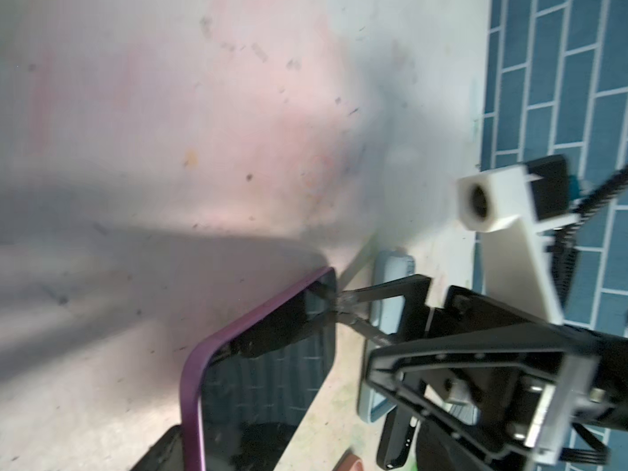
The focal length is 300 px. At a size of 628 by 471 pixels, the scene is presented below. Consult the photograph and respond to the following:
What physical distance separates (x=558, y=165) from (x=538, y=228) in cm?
3.4

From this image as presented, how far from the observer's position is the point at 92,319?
0.108 metres

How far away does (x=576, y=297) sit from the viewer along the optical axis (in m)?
0.532

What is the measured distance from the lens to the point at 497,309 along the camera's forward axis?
0.173 meters

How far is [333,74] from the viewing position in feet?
0.692

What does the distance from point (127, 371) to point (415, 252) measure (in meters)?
0.297

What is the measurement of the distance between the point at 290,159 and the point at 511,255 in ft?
0.452

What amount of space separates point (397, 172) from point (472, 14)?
284mm

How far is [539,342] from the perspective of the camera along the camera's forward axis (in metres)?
0.132

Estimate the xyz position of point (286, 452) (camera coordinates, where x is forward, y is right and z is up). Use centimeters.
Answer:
(19.4, -1.9, -14.0)

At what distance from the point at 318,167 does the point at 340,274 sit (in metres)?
0.078

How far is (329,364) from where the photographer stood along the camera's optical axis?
0.721 ft

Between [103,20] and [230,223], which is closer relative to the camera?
[103,20]

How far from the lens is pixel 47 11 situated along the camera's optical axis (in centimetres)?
9.8

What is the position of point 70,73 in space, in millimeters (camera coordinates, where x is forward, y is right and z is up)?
(103, -82, 51)

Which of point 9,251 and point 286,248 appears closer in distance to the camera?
point 9,251

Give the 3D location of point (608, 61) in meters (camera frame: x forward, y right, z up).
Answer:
(0.474, 0.422, 0.231)

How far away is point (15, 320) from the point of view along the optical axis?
0.300ft

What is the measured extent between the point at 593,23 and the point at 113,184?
657 mm

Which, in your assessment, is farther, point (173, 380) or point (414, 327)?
point (414, 327)

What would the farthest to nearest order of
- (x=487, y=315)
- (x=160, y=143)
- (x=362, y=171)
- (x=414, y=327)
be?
1. (x=362, y=171)
2. (x=414, y=327)
3. (x=487, y=315)
4. (x=160, y=143)

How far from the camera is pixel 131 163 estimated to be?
11.7cm

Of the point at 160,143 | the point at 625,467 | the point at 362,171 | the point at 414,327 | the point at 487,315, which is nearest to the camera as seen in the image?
the point at 160,143
